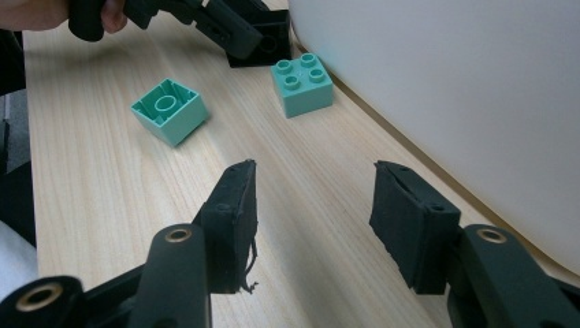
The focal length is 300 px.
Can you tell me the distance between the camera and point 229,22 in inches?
7.39

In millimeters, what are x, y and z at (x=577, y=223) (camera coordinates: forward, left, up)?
(102, -99, -21)

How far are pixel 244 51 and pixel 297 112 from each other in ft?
0.19

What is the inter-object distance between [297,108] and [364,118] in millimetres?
42

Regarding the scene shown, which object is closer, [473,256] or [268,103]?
[473,256]

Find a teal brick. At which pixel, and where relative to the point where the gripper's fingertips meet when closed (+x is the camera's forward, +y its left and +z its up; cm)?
[302, 85], offset (6.8, 0.1, 5.4)

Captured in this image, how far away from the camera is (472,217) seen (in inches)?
5.59

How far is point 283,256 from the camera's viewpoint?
0.464 ft

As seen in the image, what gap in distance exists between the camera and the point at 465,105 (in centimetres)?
11.6

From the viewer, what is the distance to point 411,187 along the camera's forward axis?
0.08m

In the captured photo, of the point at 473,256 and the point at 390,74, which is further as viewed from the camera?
the point at 390,74

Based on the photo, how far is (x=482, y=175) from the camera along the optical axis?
12.8cm

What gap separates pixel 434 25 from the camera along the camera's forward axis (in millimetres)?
108

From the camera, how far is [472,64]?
0.341 ft

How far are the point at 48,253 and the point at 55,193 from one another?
39 millimetres

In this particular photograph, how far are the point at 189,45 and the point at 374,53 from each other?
169mm

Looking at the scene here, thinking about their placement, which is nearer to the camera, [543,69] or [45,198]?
[543,69]

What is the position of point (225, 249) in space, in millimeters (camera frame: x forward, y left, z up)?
(69, 15, -20)
